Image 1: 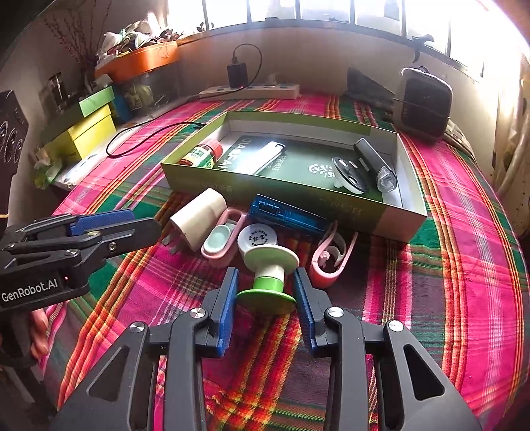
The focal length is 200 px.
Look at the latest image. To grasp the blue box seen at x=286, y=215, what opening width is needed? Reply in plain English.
Looks like 0.6 inches.
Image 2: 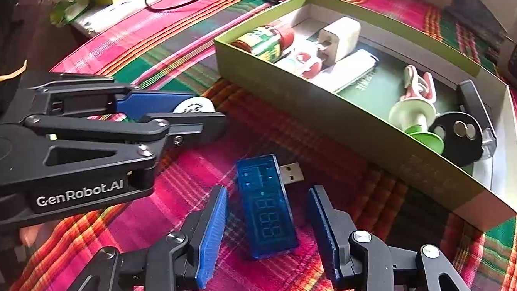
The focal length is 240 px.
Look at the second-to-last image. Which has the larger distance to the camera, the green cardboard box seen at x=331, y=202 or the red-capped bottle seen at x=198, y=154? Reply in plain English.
The red-capped bottle is more distant.
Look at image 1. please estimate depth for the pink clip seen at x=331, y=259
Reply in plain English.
I'd estimate 5.1 inches.
